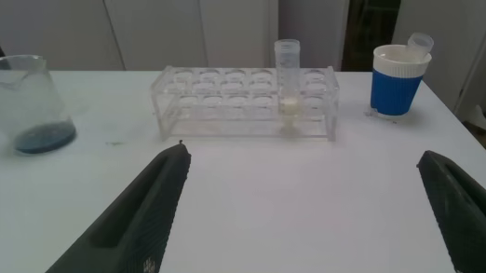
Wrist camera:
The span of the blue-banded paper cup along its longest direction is 104 mm.
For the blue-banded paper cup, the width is 64 mm.
